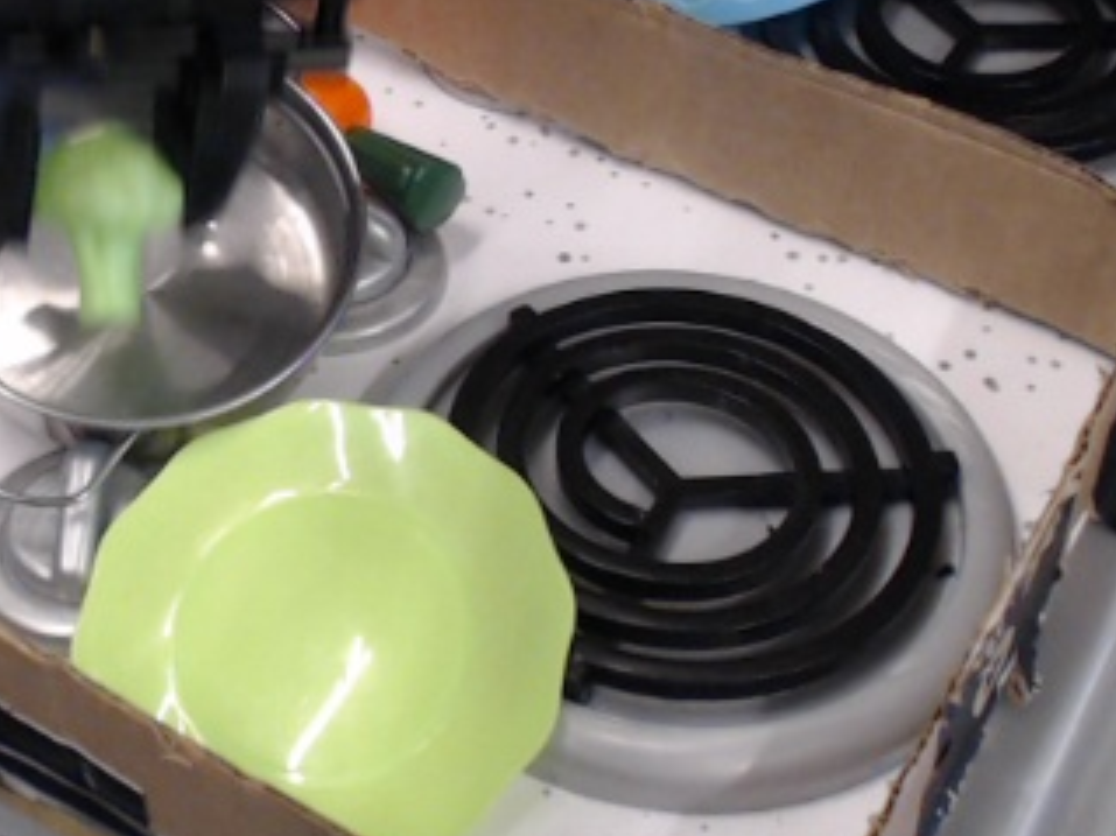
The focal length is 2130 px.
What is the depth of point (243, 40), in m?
0.428
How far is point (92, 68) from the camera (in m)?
0.426
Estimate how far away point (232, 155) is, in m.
0.442
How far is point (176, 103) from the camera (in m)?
0.455
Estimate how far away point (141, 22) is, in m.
0.409
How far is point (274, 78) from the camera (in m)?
0.440
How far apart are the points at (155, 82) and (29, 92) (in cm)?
2.8
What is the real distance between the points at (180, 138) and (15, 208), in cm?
3.9
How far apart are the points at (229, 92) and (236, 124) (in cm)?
1.0
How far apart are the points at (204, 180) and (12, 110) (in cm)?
4.9
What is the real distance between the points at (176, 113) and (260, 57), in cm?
3.4
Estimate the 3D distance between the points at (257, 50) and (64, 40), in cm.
3.9
